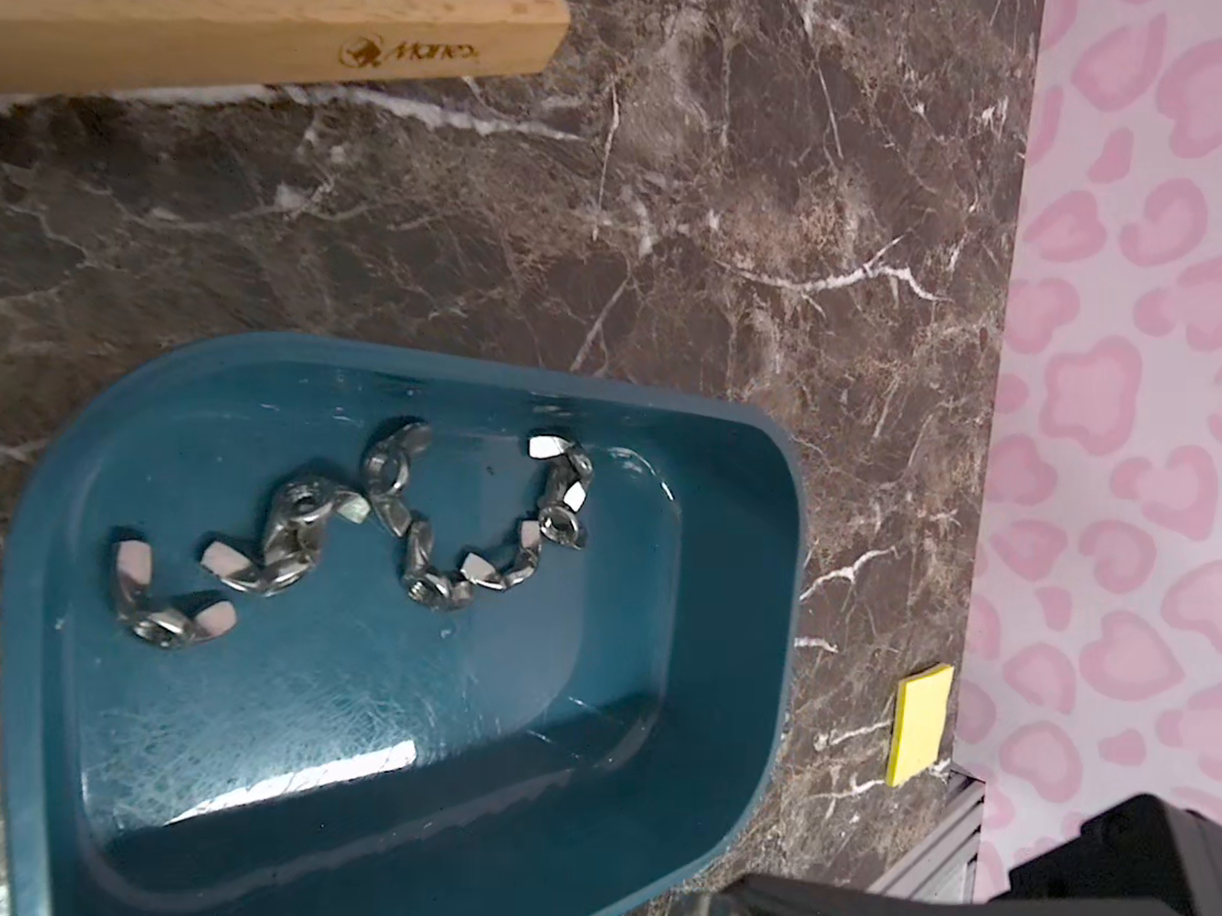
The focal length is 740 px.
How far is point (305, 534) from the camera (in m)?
0.21
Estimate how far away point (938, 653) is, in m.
0.59
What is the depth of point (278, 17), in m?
0.14
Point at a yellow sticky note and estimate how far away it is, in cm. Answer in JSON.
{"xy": [924, 691], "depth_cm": 56.4}
